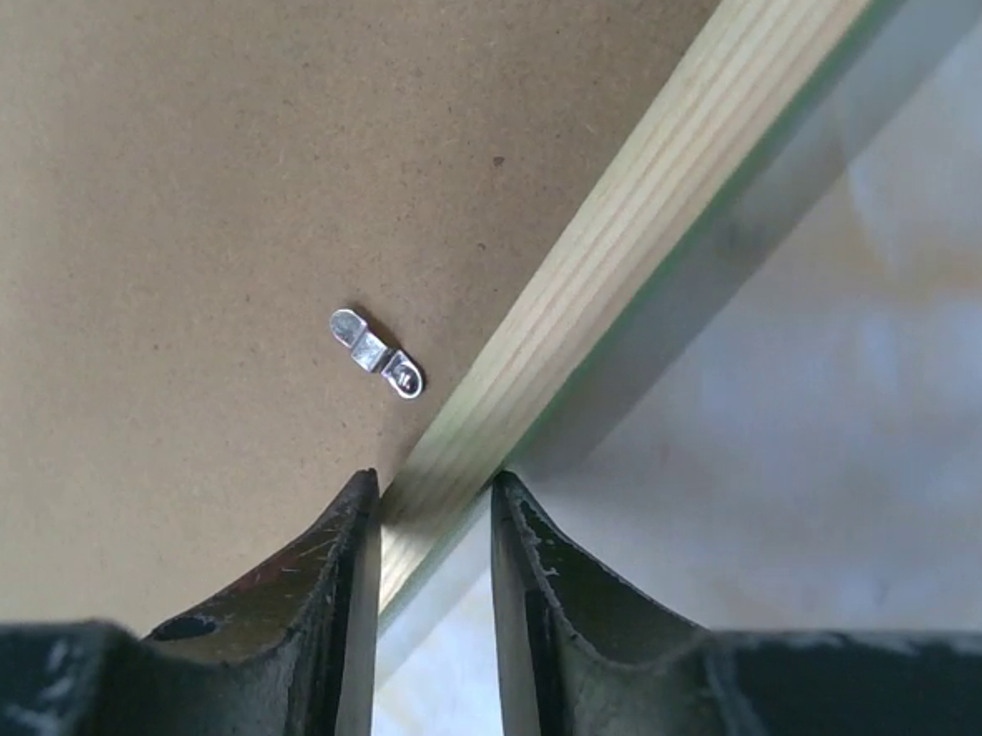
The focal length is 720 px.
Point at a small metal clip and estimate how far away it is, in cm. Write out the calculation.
Pixel: (373, 355)
Edge pixels: (332, 318), (420, 391)
Span in pixels = √((420 - 332)² + (391 - 318)²) = 114 px
Actual span ≈ 2.4 cm
Depth = focal length × actual span / span in pixels = 720 × 2.4 / 114 = 15.2 cm
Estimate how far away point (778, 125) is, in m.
0.105
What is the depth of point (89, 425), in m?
0.209
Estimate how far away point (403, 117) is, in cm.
12.7
